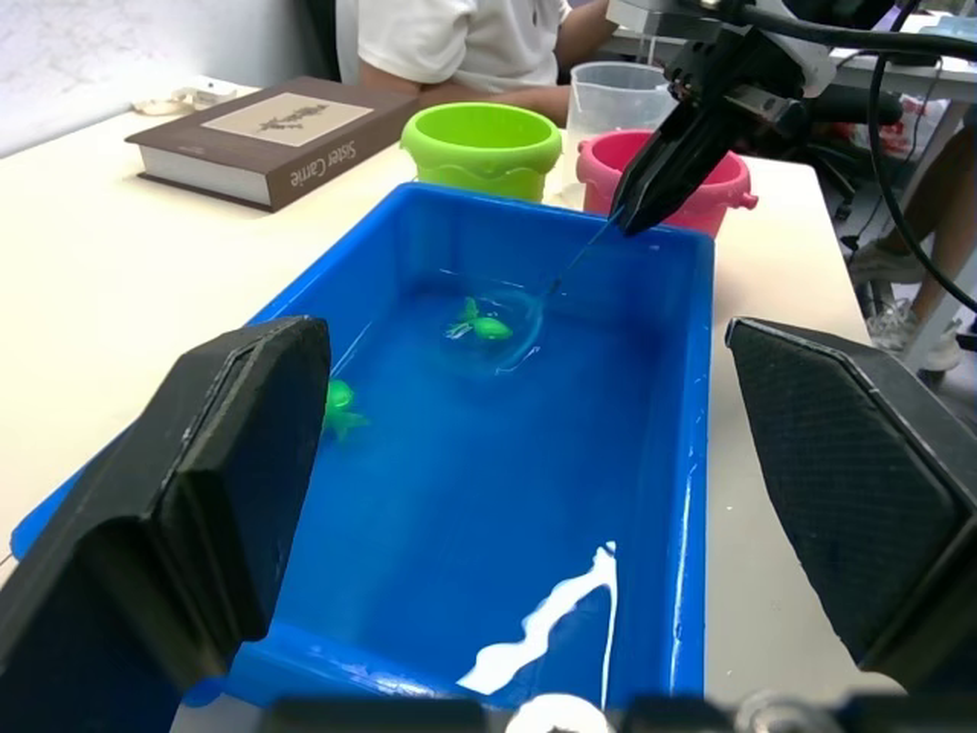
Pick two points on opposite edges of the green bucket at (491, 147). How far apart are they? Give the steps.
True size ≈ 10.3 cm
Endpoints: (404, 133), (556, 159)
Size in pixels = √((556 - 404)² + (159 - 133)²) = 154 px
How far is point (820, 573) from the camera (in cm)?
7.5
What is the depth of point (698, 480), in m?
0.193
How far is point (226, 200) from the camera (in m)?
0.523
